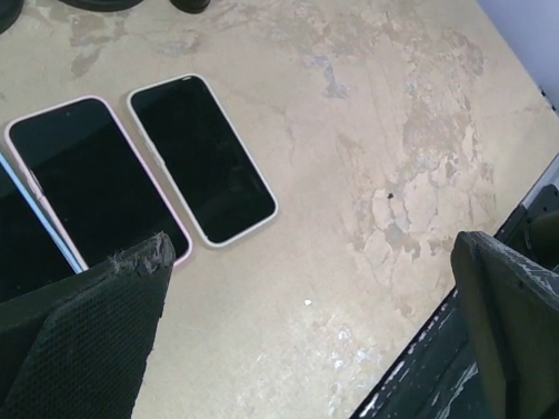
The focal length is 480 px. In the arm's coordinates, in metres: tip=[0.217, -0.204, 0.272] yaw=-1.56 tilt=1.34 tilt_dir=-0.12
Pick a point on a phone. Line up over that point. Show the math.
Phone: pixel (193, 141)
Going straight down, the gripper lands at: (160, 338)
Offset right in the picture ≈ -0.002 m
Offset up in the picture ≈ 0.156 m
Picture right, in the arm's axes = (cos(yaw), sin(yaw)) = (cos(-1.56), sin(-1.56)) = (0.011, -1.000)
Picture up, in the arm's axes = (-sin(yaw), cos(yaw)) = (1.000, 0.011)
Move = offset right × picture right + offset up × picture up = -0.002 × (0.011, -1.000) + 0.156 × (1.000, 0.011) = (0.156, 0.004) m
Target = tip + move = (0.217, -0.204) + (0.156, 0.004) = (0.373, -0.200) m
Length of the move = √(0.156² + 0.004²) = 0.156 m
Lined up before moving (within 0.02 m)? 0.156 ≥ 0.02, so no
